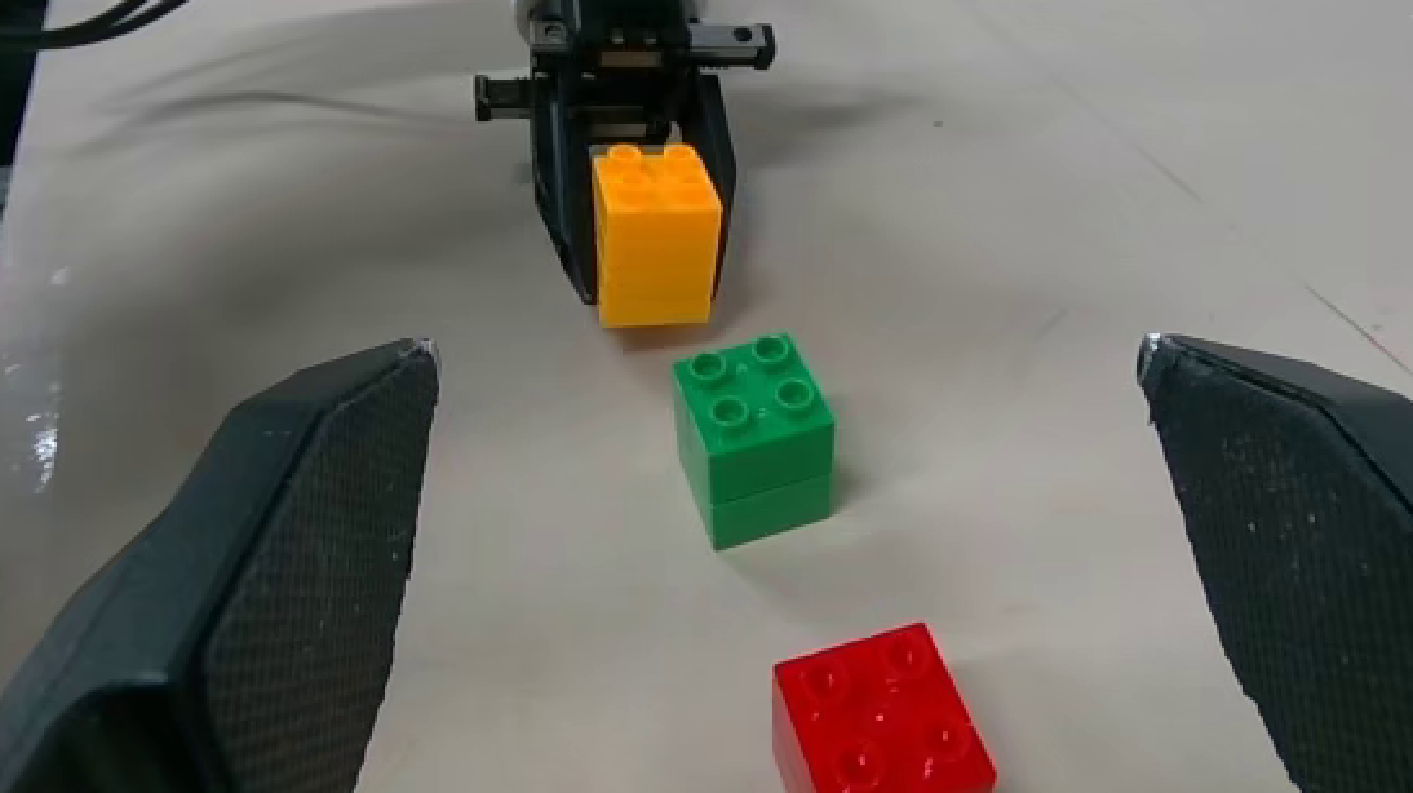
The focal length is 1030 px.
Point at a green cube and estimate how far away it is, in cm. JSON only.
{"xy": [752, 419], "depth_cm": 22.6}
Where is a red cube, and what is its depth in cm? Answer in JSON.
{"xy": [887, 768], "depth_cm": 16.8}
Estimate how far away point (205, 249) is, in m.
0.342
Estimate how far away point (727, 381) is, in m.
0.233
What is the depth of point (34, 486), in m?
0.271
